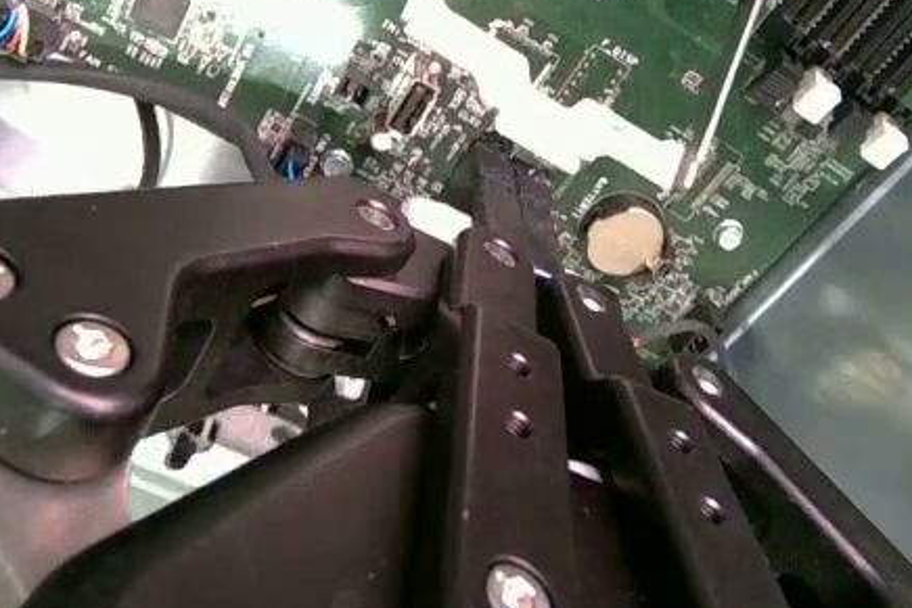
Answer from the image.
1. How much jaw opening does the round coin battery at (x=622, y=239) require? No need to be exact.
Approx. 21 mm.
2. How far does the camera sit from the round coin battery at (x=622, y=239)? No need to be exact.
Approx. 207 mm.
